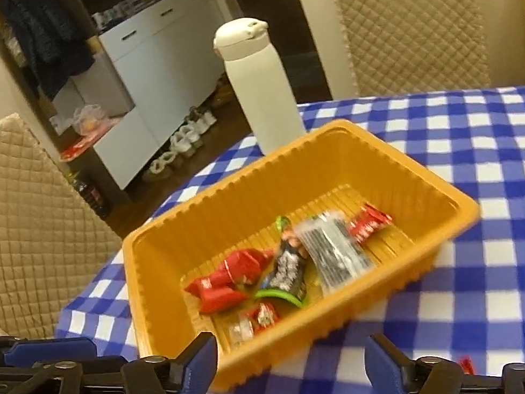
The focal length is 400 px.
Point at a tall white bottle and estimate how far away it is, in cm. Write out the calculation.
Pixel: (254, 70)
Edge pixels: (235, 93), (284, 71)
Size in the image = sqrt((284 - 235)^2 + (93 - 71)^2) = 54 px
Real size ≈ 6.6 cm
Distance = focal length * real size / size in the image = 400 * 6.6 / 54 = 48.9 cm
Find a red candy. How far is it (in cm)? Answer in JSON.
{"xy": [368, 220], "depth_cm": 37.4}
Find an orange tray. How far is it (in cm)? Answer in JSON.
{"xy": [338, 167], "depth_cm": 43.5}
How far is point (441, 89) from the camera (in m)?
1.100
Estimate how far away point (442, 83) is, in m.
1.081
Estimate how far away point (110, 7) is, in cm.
198.0
